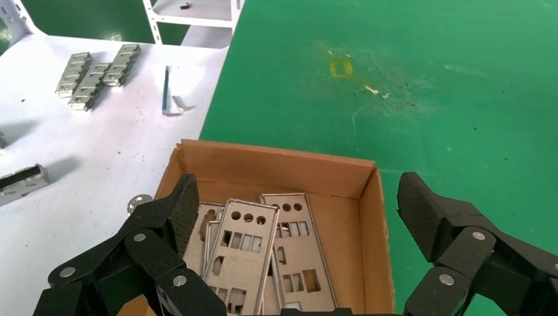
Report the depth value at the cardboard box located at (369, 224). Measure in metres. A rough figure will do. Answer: 0.27
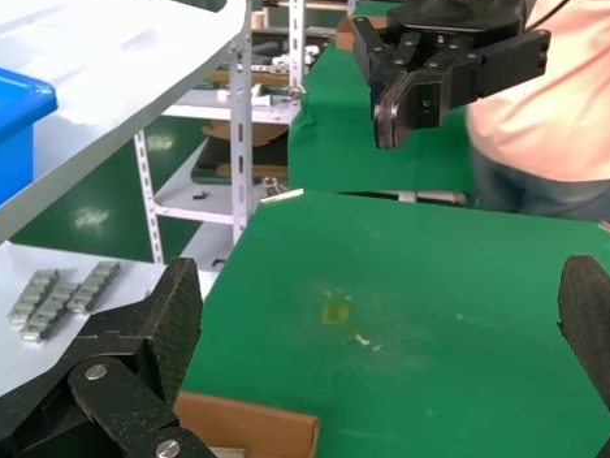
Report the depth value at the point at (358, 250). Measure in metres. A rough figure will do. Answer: 0.80
